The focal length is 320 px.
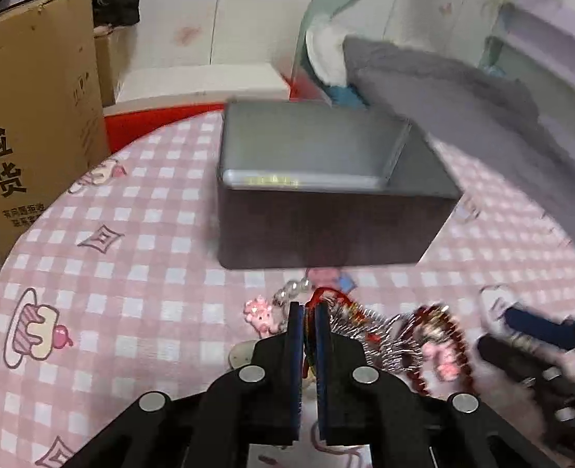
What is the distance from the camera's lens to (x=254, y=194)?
0.151m

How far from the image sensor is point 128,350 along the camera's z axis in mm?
150

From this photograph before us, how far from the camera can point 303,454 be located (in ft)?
0.420

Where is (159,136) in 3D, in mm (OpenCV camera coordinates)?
(-121, -90, 275)

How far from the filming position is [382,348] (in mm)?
171

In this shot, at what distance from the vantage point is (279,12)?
1100 mm

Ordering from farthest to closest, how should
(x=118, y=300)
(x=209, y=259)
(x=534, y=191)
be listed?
(x=534, y=191)
(x=209, y=259)
(x=118, y=300)

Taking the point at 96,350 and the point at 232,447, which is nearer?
the point at 232,447

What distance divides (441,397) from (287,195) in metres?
0.143

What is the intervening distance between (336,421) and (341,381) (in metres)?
0.012

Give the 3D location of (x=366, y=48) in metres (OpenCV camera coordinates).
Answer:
(0.287, -0.701, 1.043)

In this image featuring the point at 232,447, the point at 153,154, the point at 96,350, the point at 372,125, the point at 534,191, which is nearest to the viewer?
the point at 232,447

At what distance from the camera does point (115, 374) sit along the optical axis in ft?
0.457

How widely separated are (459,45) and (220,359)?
1.888m

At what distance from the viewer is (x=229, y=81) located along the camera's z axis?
108.3cm

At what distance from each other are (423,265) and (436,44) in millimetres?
1650

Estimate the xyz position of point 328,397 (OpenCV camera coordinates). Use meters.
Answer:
(0.010, 0.040, 0.072)

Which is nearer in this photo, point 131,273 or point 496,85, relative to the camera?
point 131,273

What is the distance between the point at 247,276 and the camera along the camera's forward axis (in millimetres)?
193

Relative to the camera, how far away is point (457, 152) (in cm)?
34.6

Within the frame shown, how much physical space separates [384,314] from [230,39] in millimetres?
1312

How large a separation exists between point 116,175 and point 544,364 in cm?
31.3

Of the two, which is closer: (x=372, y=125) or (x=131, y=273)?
(x=131, y=273)
